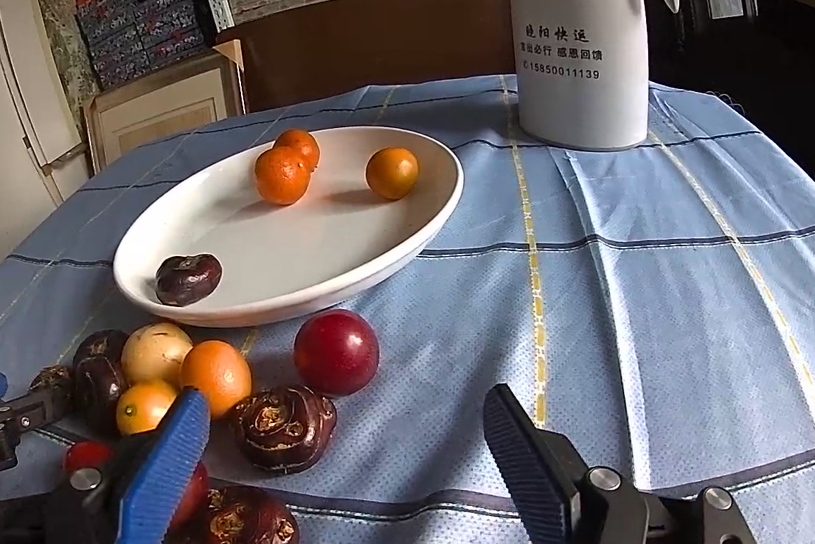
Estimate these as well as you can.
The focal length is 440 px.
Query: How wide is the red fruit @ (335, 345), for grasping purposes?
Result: The width across the red fruit @ (335, 345) works out to 0.038 meters.
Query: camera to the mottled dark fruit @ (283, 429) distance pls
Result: The mottled dark fruit @ (283, 429) appears at a camera distance of 0.167 meters.
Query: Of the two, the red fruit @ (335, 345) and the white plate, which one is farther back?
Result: Out of the red fruit @ (335, 345) and the white plate, the one further from the camera is the white plate.
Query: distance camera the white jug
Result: From the lens, the white jug is about 0.282 meters away.
